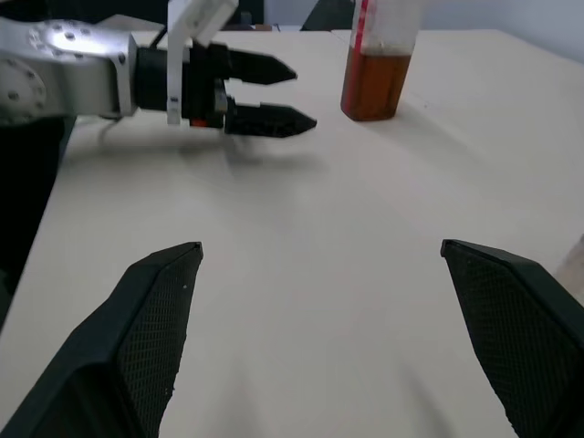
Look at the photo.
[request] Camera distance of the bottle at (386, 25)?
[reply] 33.4 cm
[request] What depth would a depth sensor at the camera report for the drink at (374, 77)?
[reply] 36.8 cm
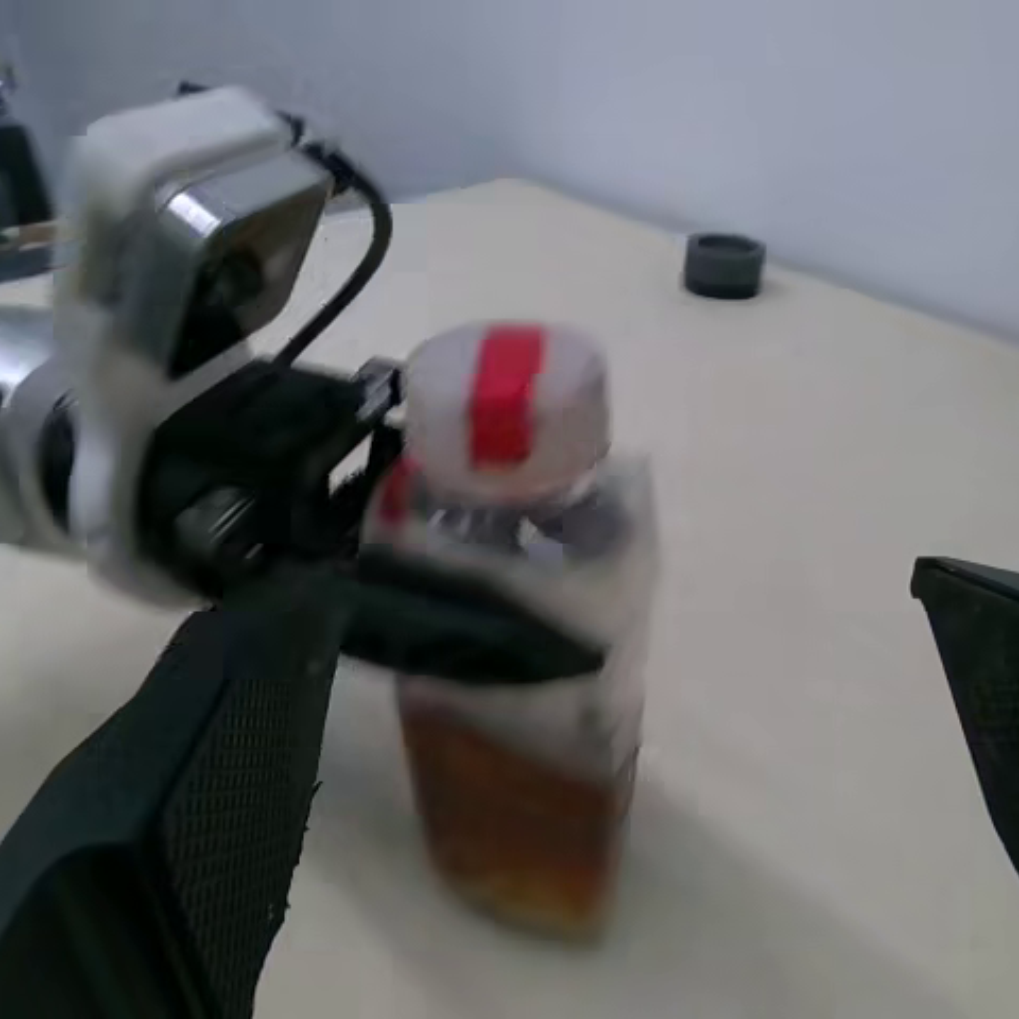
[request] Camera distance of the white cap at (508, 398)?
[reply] 15.3 cm
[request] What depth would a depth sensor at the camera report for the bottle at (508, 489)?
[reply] 16.2 cm
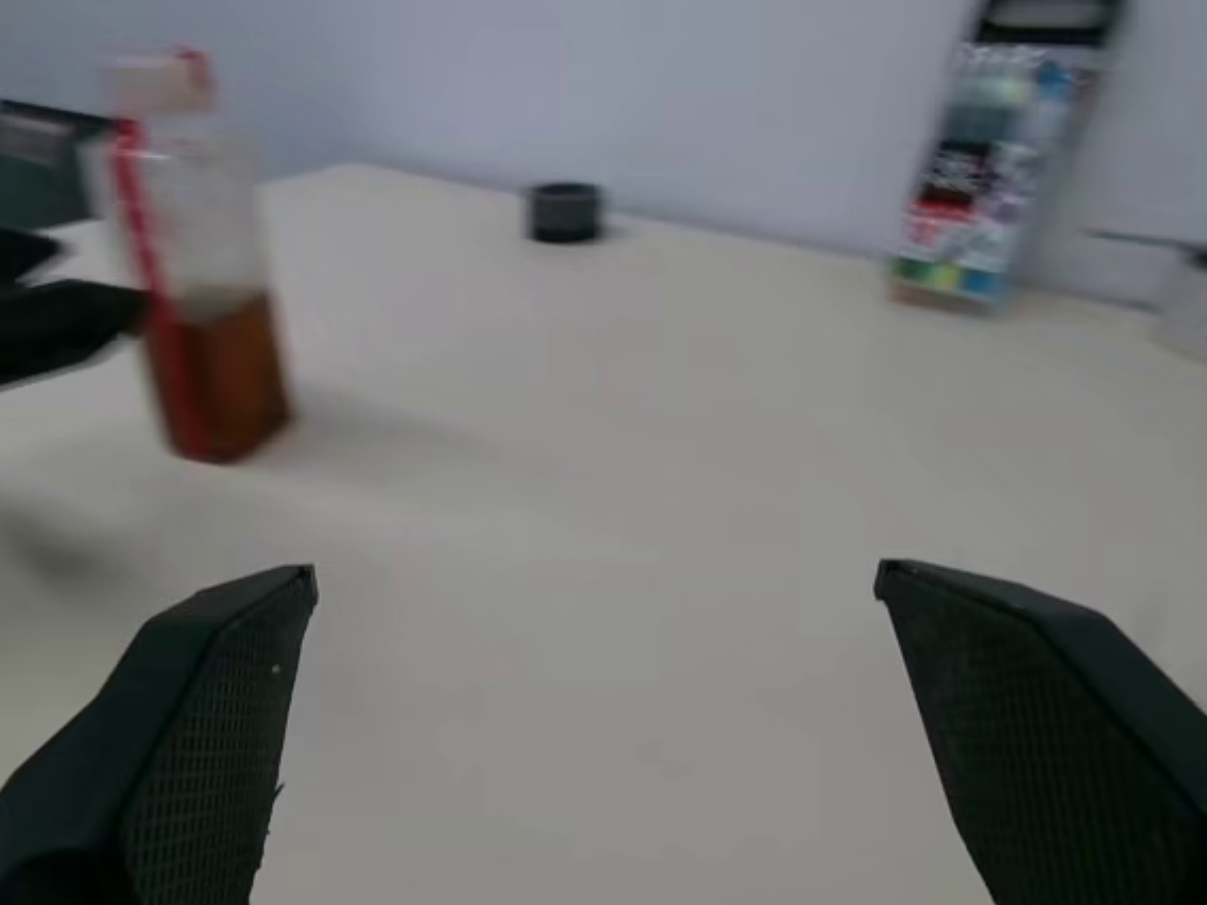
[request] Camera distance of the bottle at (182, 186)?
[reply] 33.6 cm
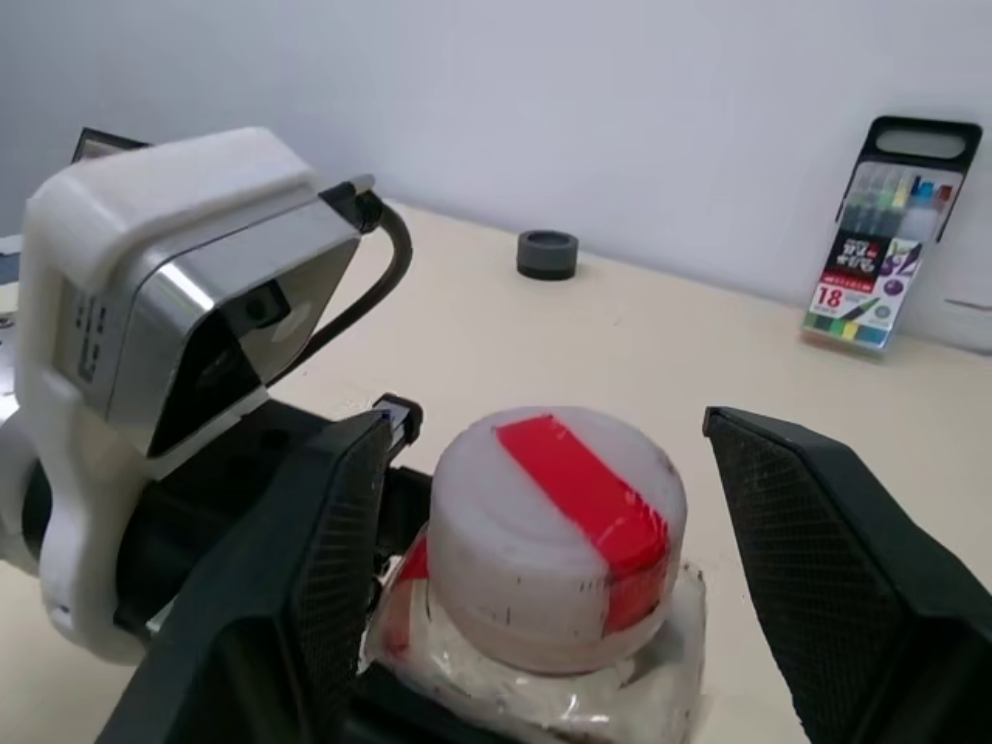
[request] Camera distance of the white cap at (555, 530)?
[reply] 9.4 cm
